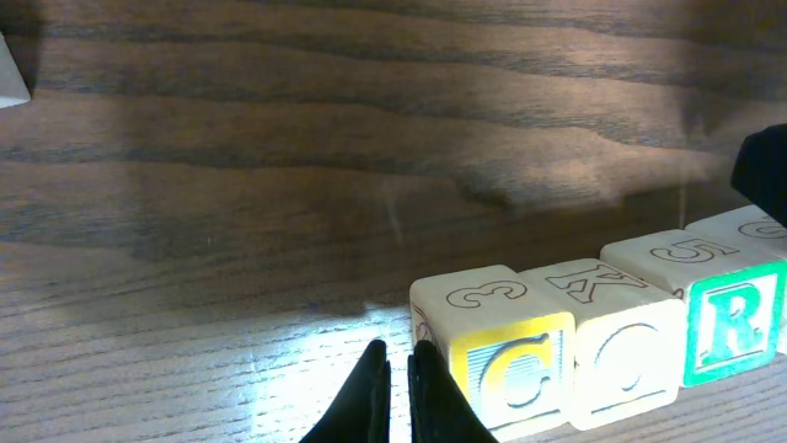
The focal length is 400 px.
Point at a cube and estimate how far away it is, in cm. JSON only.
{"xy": [630, 315], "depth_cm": 9.0}
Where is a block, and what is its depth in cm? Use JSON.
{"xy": [726, 278], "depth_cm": 9.5}
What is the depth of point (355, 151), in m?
0.097
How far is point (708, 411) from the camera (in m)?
0.151
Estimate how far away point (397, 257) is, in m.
0.106
